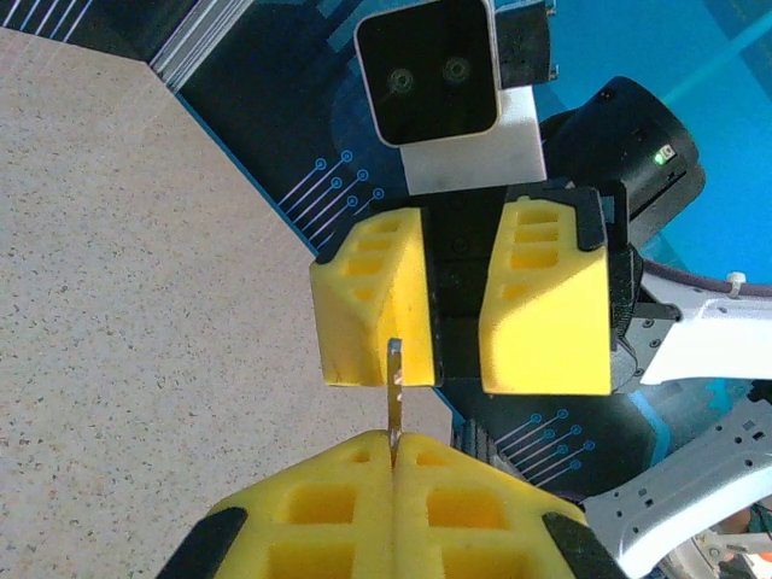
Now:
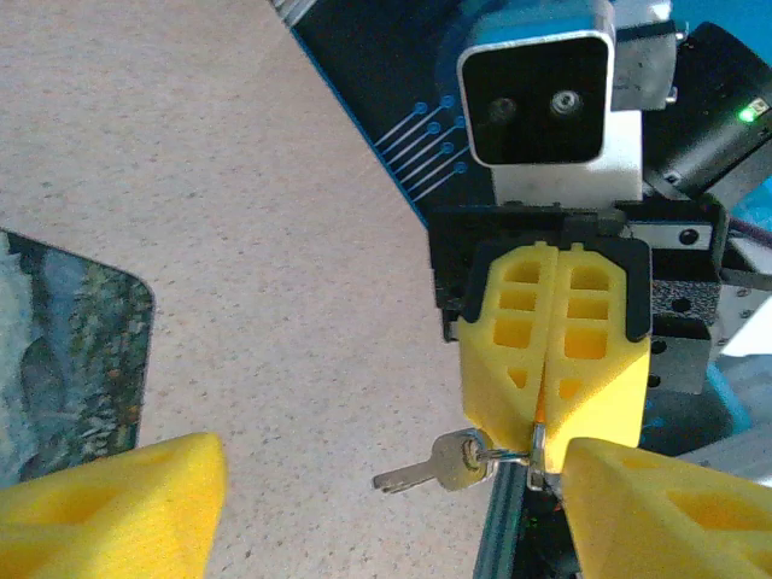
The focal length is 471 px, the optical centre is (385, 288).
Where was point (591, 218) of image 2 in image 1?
moved
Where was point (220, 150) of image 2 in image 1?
[98, 232]
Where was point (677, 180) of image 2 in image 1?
hidden
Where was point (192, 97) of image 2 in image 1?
[60, 176]
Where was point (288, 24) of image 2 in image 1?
[173, 89]
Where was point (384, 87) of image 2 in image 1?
[281, 146]
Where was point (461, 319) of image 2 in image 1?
moved
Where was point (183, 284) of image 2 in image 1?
[57, 398]
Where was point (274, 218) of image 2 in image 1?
[169, 300]
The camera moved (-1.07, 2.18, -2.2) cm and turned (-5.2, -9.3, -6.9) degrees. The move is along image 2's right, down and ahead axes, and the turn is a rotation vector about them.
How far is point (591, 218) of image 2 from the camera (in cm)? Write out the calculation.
In image 1: it moved, so can't triangulate
Depth ≈ 15.7 cm
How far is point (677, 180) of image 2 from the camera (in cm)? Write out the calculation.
In image 1: hidden, so can't triangulate
Depth ≈ 20.7 cm
